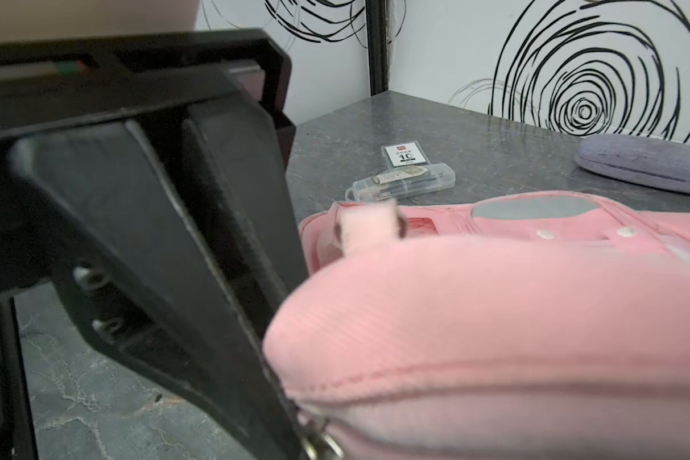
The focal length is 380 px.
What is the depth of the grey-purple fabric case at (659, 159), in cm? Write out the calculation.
Real size ≈ 5.2 cm
Opposite edges: (655, 187), (663, 140)
Apparent size = √((663 - 655)² + (187 - 140)²) = 48 px
Depth = focal length · real size / apparent size = 380 · 5.2 / 48 = 41.2 cm
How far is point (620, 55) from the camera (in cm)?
52.8
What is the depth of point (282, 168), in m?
0.092
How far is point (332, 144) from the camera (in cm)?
62.4
